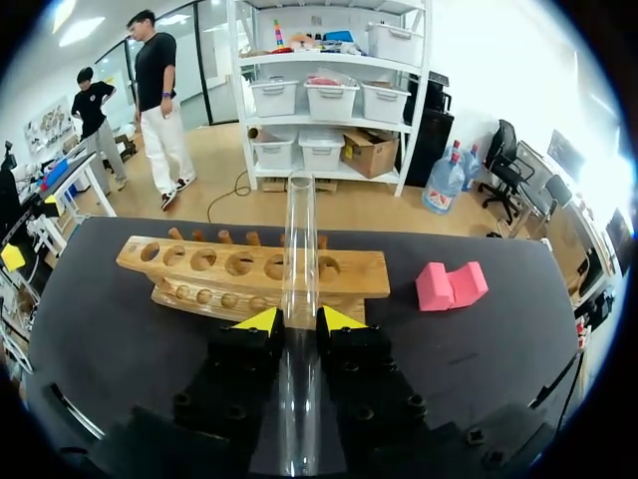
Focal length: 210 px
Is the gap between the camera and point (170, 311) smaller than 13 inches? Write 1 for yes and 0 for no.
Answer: 1
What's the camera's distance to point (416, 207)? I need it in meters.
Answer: approximately 1.464 meters
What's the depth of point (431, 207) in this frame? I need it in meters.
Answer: approximately 1.418 meters
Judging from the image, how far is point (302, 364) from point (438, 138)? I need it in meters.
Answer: approximately 1.750 meters
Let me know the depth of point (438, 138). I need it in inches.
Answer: approximately 50.1 inches
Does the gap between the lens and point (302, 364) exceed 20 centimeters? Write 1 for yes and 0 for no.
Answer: 0
